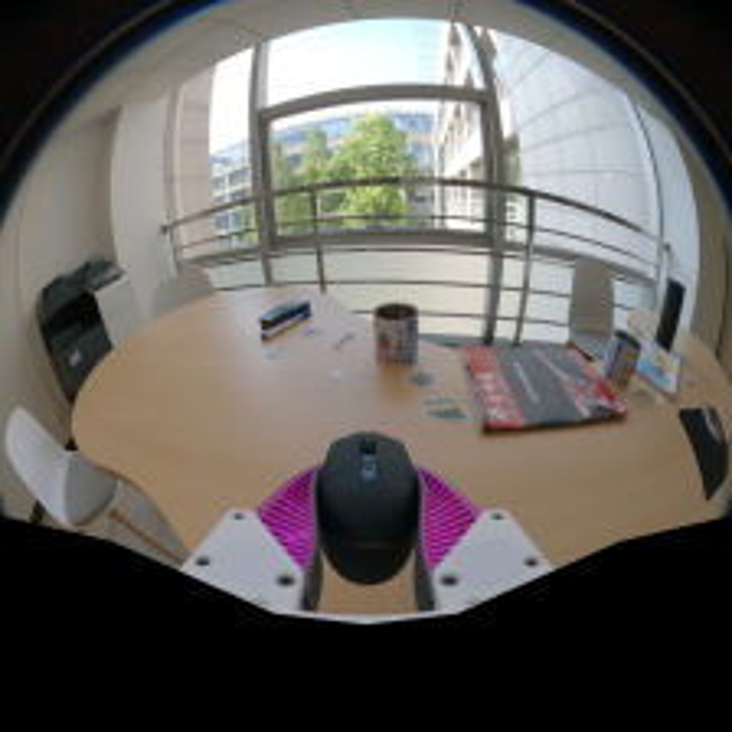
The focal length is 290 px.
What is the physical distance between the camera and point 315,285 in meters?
1.81

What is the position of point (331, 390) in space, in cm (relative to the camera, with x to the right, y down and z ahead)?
(-5.2, 3.8, 42.6)

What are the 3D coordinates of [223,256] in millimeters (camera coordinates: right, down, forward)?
(-1100, -837, 1895)

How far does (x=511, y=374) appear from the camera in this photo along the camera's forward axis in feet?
1.38

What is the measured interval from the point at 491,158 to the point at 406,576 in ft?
6.12

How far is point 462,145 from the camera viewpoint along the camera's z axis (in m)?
1.22

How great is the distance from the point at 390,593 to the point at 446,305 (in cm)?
176.7

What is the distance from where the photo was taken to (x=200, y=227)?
1.77 metres

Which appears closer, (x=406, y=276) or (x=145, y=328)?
(x=145, y=328)

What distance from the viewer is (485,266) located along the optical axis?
1.59 metres

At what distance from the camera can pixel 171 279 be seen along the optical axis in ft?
3.87

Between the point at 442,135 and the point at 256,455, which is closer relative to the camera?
the point at 256,455

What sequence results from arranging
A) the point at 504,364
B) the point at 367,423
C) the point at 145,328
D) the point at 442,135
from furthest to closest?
the point at 442,135
the point at 145,328
the point at 504,364
the point at 367,423

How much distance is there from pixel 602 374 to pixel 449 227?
140.7 centimetres

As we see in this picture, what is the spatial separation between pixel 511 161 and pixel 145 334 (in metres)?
2.00

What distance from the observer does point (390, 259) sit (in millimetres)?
1670

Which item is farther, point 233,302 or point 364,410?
point 233,302

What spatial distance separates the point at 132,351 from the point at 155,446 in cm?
50.3

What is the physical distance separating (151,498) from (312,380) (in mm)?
308

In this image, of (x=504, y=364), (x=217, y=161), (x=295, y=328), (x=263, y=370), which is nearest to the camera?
(x=504, y=364)

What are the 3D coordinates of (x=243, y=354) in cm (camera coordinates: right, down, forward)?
(-24.8, -2.1, 54.0)

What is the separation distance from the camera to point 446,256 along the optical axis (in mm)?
1603

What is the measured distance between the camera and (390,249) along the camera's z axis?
5.329 feet
